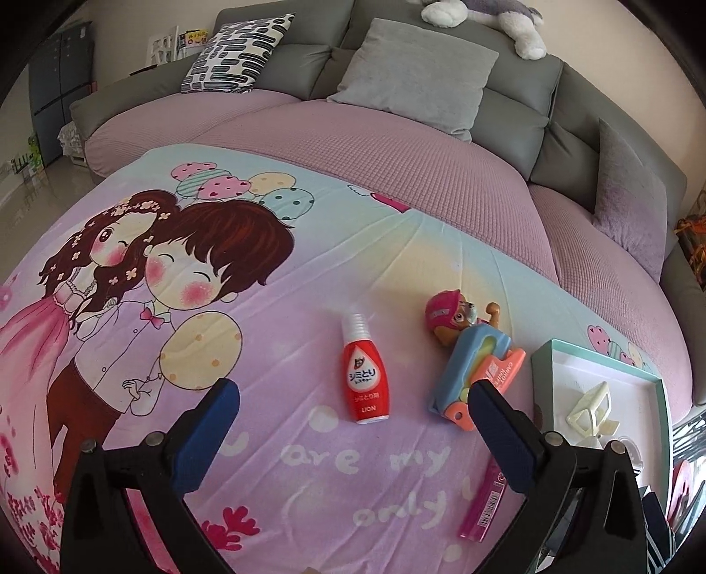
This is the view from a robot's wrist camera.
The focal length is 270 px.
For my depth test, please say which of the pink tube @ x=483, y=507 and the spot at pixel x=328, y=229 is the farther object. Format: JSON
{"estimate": "spot at pixel x=328, y=229"}

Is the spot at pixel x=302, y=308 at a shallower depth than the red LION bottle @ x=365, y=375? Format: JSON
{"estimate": false}

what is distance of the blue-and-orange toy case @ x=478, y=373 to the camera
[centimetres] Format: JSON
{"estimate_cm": 16.2}

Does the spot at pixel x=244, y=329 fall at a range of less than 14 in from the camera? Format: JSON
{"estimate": true}

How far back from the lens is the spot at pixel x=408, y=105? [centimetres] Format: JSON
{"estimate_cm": 55.6}

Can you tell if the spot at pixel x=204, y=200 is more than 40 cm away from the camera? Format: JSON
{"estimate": false}

